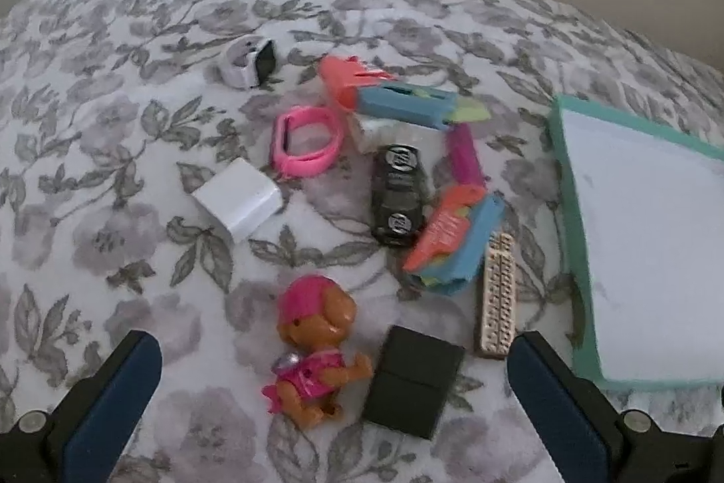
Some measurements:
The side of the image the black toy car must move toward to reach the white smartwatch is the left.
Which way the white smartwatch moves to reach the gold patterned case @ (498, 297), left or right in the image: right.
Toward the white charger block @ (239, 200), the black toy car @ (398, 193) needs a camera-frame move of 10 cm left, 0 cm down and 1 cm back.
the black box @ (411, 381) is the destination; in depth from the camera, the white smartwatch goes closer
